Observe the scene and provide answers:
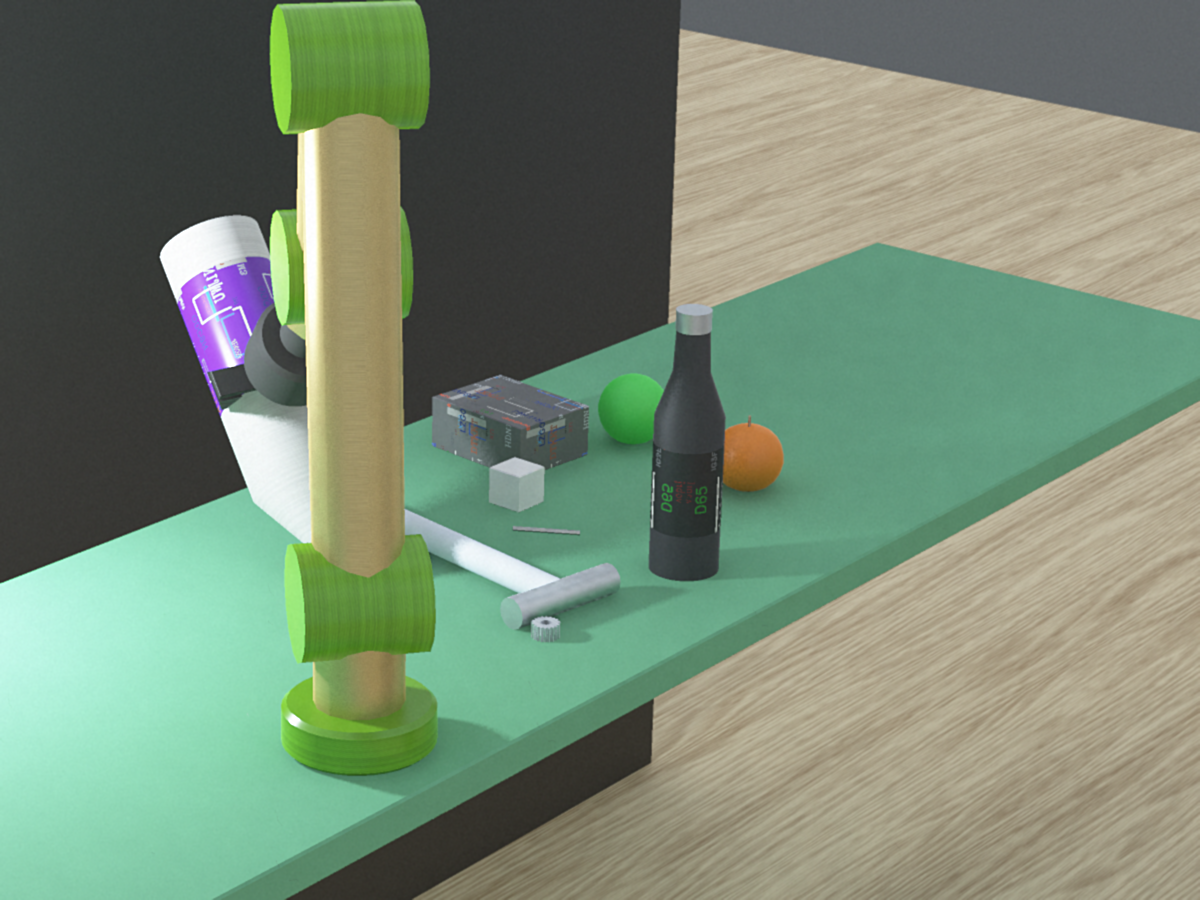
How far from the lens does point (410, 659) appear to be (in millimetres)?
2293

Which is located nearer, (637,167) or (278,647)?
(278,647)

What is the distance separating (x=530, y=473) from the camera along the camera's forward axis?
2582mm

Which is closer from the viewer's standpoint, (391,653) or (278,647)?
(391,653)

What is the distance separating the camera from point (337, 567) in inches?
81.70

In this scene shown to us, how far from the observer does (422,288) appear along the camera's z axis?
3233mm

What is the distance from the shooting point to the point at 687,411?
2.40 metres

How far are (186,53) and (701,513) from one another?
0.78m

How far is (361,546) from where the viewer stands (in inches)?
81.47

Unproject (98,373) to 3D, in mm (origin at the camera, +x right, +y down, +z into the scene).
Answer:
(-494, -75, 2867)

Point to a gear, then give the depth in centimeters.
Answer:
(545, 629), 232.5 centimeters

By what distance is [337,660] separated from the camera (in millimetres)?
2099

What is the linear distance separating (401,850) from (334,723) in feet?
4.53

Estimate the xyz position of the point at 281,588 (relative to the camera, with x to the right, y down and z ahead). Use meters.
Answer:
(-0.264, 0.115, 2.415)

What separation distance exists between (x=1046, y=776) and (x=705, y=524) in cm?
154.2

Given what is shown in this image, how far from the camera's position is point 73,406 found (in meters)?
2.85

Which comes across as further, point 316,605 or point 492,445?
point 492,445

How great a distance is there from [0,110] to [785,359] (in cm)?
83.4
